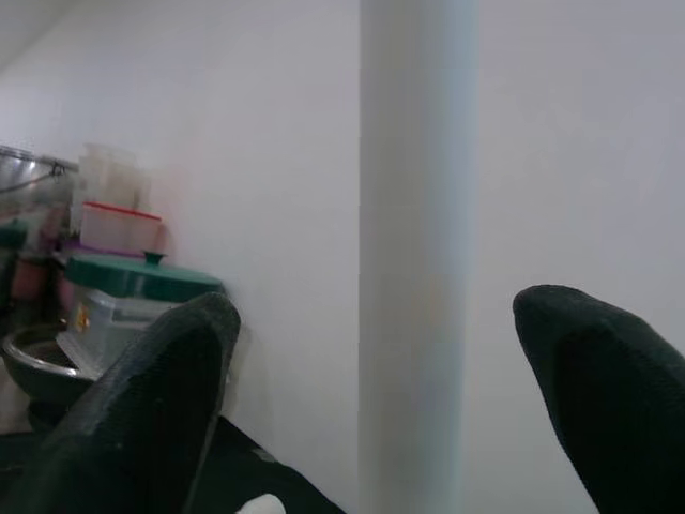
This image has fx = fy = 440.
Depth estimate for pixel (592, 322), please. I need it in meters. Estimated at 0.077 m.
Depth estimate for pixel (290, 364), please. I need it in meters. Estimated at 0.888 m.
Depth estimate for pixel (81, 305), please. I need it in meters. Estimated at 0.977 m.
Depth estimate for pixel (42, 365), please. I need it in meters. Estimated at 0.854 m.
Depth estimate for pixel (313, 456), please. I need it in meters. Estimated at 0.816 m.
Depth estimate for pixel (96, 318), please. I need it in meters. Estimated at 0.911 m.
